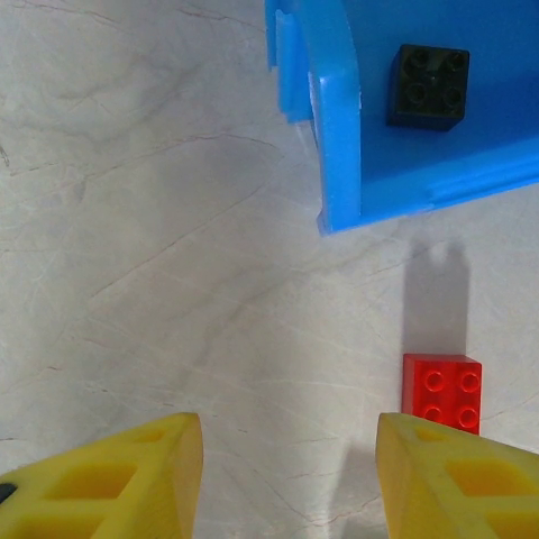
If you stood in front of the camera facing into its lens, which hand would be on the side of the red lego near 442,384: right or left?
Left.
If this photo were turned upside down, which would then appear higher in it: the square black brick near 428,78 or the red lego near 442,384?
The red lego.
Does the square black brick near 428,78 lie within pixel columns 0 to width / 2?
No.
